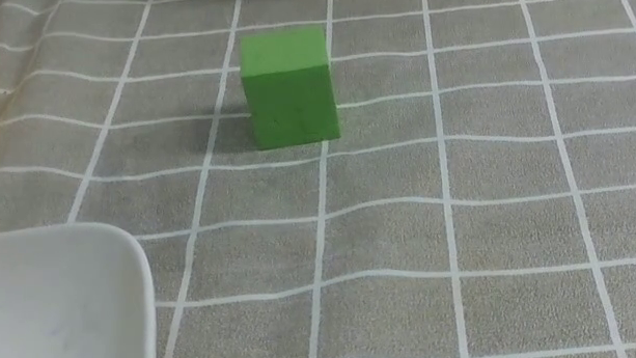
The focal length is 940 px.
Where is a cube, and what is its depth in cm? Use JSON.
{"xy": [289, 88], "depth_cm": 38.0}
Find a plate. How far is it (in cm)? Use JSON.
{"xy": [71, 320], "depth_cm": 30.8}
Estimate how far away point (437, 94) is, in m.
0.417
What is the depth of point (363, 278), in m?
0.328
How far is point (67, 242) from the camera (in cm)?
31.7
